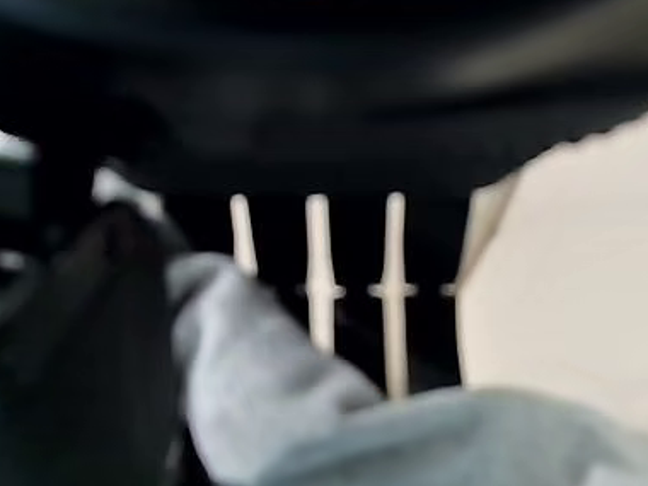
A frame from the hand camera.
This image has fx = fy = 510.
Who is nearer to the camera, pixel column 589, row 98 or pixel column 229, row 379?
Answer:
pixel column 589, row 98
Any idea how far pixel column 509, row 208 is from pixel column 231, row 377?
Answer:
~53.7 cm
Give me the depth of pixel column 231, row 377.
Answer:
~8.4 cm
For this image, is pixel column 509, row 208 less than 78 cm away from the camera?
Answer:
yes
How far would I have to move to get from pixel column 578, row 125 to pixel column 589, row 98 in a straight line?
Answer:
~0.4 cm
